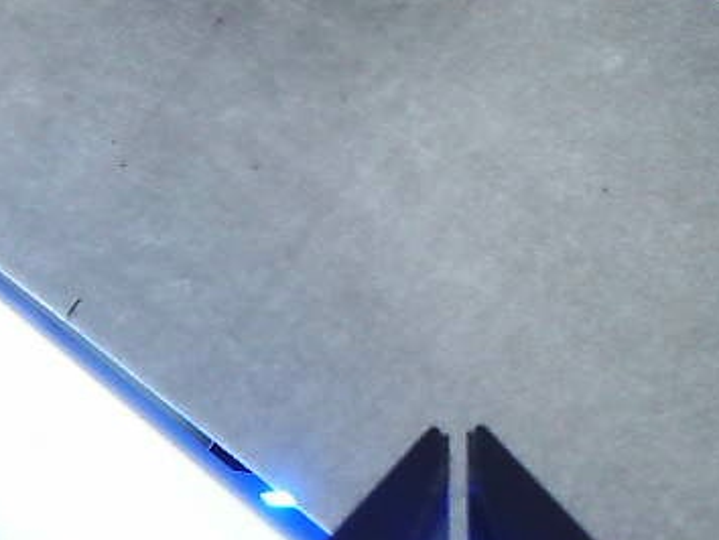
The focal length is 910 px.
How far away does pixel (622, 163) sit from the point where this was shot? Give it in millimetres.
About 344mm.
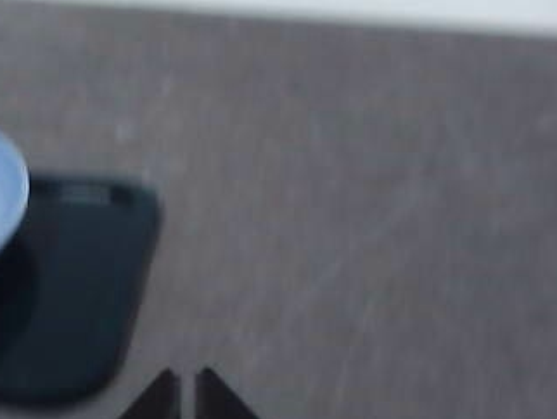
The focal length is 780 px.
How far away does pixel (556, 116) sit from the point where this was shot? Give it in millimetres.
About 566mm.
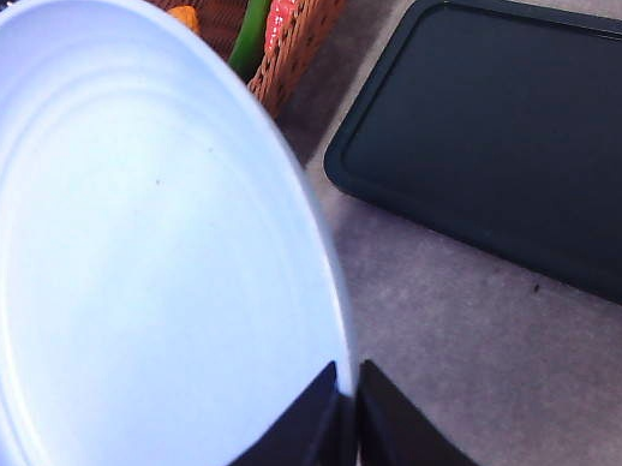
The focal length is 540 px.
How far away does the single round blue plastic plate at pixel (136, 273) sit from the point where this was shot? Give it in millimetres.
About 192mm.
